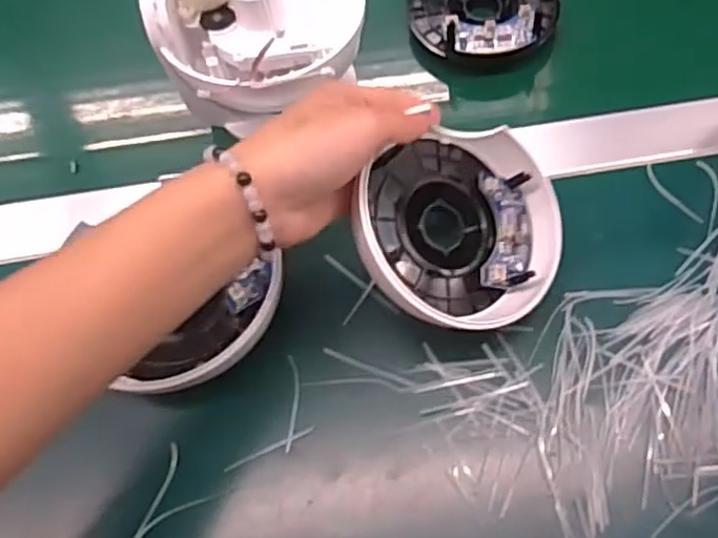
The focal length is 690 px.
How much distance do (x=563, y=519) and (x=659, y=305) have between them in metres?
0.13

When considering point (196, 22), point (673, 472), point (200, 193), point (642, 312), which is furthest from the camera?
point (196, 22)

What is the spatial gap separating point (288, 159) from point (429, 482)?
175 millimetres

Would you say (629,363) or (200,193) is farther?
(629,363)

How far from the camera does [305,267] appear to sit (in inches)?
16.12

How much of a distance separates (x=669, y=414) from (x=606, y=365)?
0.130ft

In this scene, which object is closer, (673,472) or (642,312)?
(673,472)

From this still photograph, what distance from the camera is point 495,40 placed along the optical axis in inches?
17.21

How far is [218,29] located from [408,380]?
227mm

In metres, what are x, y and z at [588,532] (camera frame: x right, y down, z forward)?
(0.110, 0.126, 0.326)

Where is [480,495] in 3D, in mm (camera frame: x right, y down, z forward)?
(61, 111, 342)

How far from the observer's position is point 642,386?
1.148 ft

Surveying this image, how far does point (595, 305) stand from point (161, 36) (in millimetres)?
280

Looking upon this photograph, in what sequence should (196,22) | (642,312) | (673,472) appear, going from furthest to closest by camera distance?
(196,22) → (642,312) → (673,472)

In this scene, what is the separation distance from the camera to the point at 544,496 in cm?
33.6

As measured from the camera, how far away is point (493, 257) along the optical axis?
1.204 ft

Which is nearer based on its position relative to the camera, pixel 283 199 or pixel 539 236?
pixel 283 199

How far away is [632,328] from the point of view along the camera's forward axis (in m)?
0.36

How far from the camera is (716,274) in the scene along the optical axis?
1.206 feet

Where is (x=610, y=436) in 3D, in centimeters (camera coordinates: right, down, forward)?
(12.8, 8.5, 34.2)

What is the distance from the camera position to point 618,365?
14.00 inches

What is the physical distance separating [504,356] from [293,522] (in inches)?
5.19

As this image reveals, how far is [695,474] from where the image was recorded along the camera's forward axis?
12.98 inches
